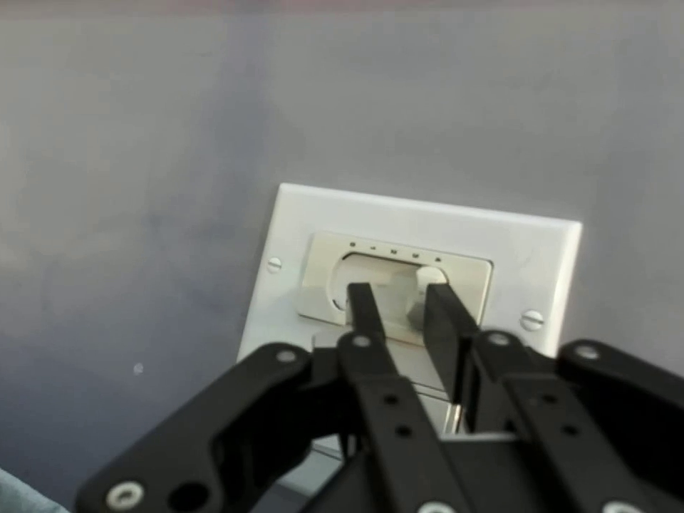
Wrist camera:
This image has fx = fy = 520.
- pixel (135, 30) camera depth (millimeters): 267
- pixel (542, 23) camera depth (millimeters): 192
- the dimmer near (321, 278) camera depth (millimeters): 202
